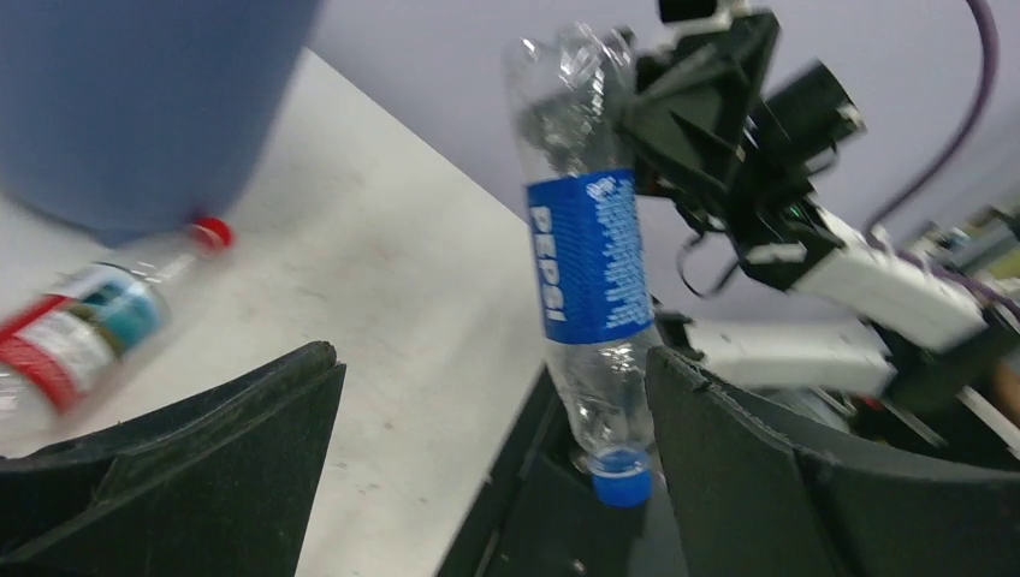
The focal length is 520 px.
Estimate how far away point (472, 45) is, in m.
0.746
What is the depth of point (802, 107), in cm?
32.4
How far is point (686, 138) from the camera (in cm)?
26.1
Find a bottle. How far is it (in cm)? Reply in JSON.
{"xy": [568, 77], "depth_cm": 22.9}
